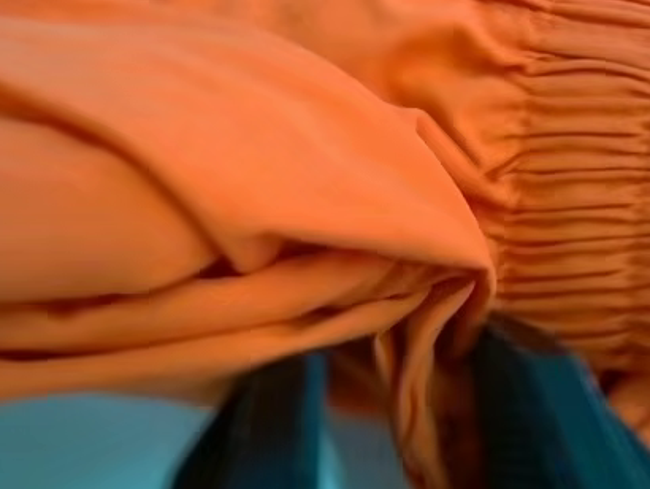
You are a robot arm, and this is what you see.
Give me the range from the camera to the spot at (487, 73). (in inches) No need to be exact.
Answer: It's 4 in away.
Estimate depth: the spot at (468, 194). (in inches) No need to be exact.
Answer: It's 4 in away.
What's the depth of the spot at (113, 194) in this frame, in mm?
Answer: Maybe 62 mm.
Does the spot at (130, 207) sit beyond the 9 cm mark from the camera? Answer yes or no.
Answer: No
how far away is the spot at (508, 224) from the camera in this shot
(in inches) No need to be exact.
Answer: That's 4 in.
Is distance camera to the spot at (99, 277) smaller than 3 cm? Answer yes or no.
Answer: No
